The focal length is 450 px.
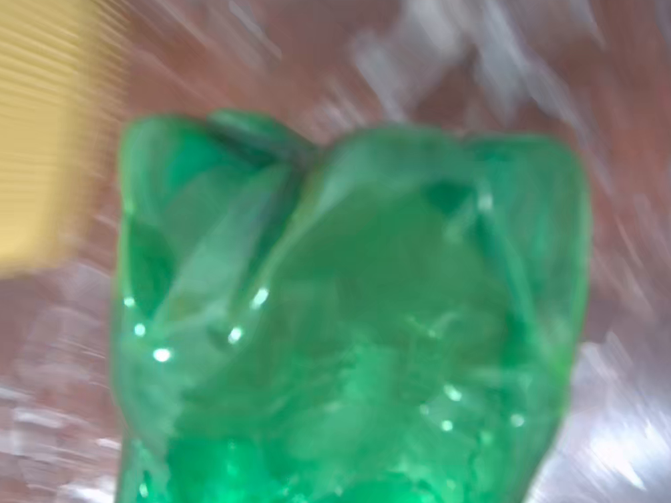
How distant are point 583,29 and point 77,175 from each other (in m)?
0.250

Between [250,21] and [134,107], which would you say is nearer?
[250,21]

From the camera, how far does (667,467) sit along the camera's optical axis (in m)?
0.208

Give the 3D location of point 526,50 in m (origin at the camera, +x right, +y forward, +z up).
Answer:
(0.081, 0.220, 0.081)

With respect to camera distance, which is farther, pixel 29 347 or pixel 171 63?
pixel 29 347

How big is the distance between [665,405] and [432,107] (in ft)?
0.522

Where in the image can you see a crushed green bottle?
(345,378)

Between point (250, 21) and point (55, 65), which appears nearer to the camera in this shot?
point (55, 65)

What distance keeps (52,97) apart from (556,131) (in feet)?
0.762

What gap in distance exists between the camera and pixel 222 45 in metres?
0.260

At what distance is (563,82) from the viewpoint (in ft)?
0.711

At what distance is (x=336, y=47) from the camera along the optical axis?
243 millimetres

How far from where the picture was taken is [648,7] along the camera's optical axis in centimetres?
20.8

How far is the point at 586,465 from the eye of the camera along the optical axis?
0.709 ft

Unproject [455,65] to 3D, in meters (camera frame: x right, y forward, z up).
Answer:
(0.053, 0.228, 0.080)

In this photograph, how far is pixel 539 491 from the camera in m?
0.221

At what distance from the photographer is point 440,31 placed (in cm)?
22.9

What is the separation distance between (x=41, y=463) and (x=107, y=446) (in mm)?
74
